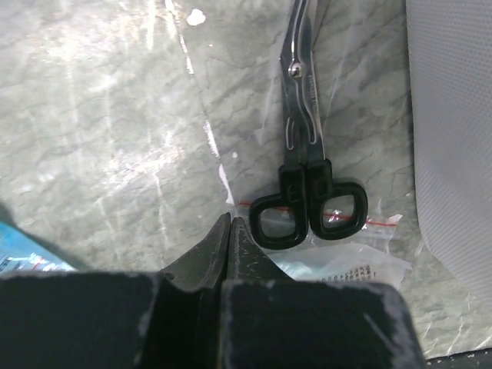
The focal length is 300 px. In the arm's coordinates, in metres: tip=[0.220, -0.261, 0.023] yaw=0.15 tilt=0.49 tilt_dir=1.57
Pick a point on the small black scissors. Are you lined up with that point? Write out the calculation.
Small black scissors: pixel (308, 187)
Going straight down, the gripper lands at: (232, 210)
Offset right in the image ≈ 0.038 m
Offset up in the image ≈ 0.016 m
Image right, in the arm's axes = (cos(yaw), sin(yaw)) = (cos(0.15), sin(0.15)) = (0.989, 0.149)
Image up, in the arm's axes = (-sin(yaw), cos(yaw)) = (-0.149, 0.989)
Move = offset right × image right + offset up × image up = 0.038 × (0.989, 0.149) + 0.016 × (-0.149, 0.989) = (0.035, 0.021) m
Goal = tip + move = (0.220, -0.261) + (0.035, 0.021) = (0.255, -0.240) m
Length of the move = √(0.035² + 0.021²) = 0.041 m
Lined up (within 0.02 m)? 0.041 ≥ 0.02, so no
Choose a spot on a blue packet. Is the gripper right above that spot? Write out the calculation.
Blue packet: pixel (21, 254)
Going straight down, the gripper lands at: (232, 210)
Offset right in the image ≈ -0.111 m
Offset up in the image ≈ -0.021 m
Image right, in the arm's axes = (cos(yaw), sin(yaw)) = (cos(0.15), sin(0.15)) = (0.989, 0.149)
Image up, in the arm's axes = (-sin(yaw), cos(yaw)) = (-0.149, 0.989)
Move = offset right × image right + offset up × image up = -0.111 × (0.989, 0.149) + (-0.021) × (-0.149, 0.989) = (-0.107, -0.037) m
Goal = tip + move = (0.220, -0.261) + (-0.107, -0.037) = (0.113, -0.298) m
Length of the move = √((-0.107)² + (-0.037)²) = 0.113 m
Lined up (within 0.02 m)? 0.113 ≥ 0.02, so no
